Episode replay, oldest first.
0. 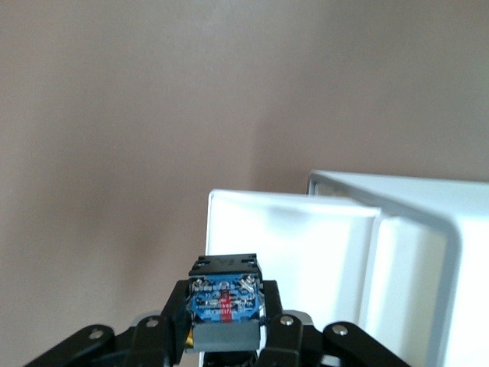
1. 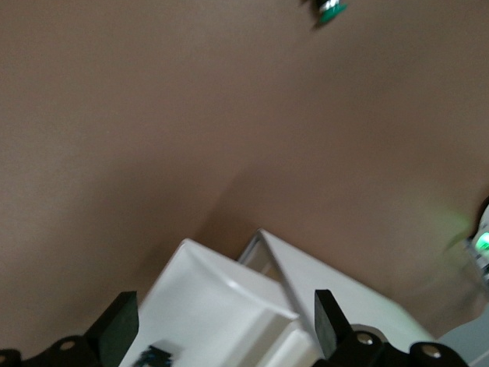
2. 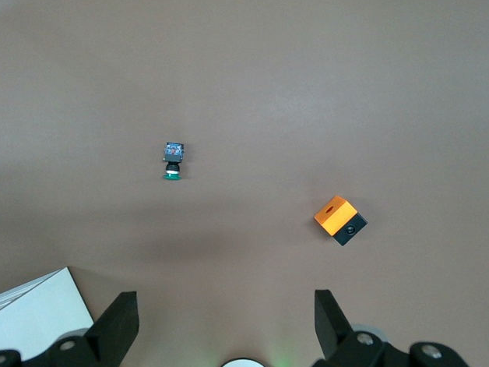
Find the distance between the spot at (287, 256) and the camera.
69.7 centimetres
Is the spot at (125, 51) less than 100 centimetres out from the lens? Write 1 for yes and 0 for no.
1
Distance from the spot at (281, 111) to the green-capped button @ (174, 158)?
25.5 centimetres
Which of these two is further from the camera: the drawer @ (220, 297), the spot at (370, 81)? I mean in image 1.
the spot at (370, 81)
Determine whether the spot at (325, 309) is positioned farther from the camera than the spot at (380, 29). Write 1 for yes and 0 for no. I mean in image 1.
0
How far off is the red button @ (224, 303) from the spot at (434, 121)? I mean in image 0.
43.4 centimetres
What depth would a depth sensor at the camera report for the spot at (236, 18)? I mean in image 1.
40.4 centimetres
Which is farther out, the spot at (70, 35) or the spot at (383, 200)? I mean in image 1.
the spot at (383, 200)
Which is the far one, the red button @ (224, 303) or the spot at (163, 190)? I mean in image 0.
the spot at (163, 190)
